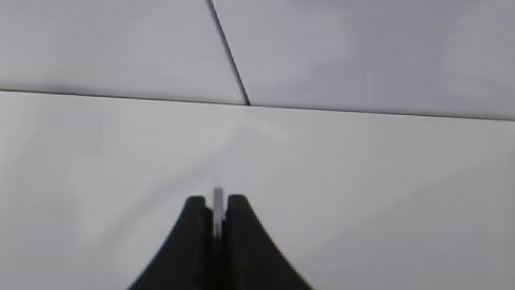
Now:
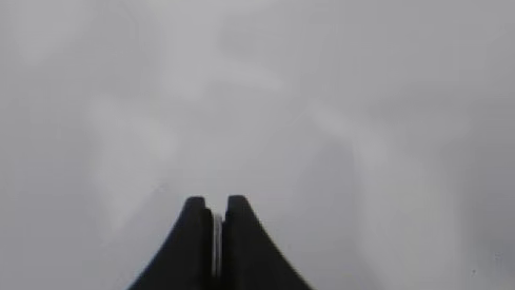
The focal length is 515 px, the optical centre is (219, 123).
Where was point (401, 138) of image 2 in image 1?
[415, 277]
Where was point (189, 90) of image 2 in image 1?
hidden
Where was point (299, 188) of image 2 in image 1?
out of view
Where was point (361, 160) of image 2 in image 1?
out of view
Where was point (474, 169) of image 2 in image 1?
out of view
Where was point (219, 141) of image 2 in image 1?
hidden
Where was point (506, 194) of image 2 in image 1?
out of view
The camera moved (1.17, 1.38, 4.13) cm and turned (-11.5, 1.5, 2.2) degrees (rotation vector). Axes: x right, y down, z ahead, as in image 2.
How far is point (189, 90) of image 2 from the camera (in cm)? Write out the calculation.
Same point in image 1: hidden, so can't triangulate
Estimated depth ≈ 30.0 cm
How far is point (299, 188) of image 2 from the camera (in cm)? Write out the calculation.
Same point in image 1: out of view, so can't triangulate
Estimated depth ≈ 26.1 cm
